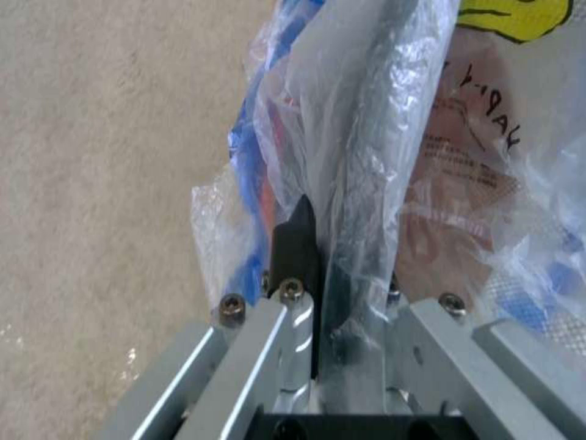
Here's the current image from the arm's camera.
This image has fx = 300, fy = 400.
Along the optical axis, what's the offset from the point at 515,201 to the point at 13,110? Around 0.178m deeper.
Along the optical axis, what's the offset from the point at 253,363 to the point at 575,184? Around 0.111m deeper.
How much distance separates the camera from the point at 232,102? Close to 0.442m.
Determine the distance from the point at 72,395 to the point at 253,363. Just about 0.469m.
